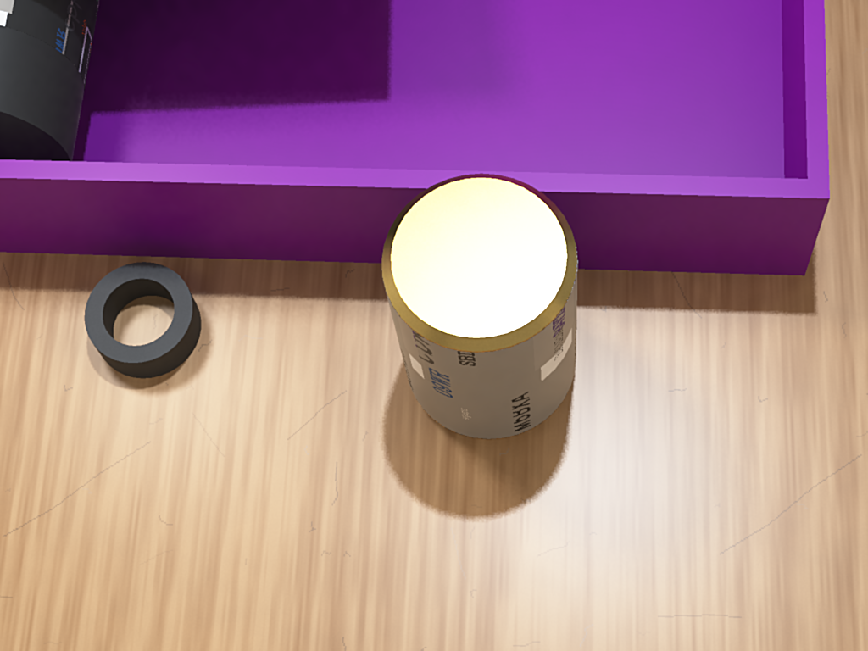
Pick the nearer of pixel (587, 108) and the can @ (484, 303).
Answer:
The can @ (484, 303)
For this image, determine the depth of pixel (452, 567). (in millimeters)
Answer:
685 mm
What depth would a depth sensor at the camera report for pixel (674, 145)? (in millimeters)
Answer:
749 mm
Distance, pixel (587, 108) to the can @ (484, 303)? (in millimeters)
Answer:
184 mm
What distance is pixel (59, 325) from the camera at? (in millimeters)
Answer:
741 mm
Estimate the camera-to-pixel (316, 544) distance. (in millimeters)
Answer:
693 mm
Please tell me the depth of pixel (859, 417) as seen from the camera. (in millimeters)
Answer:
697 mm
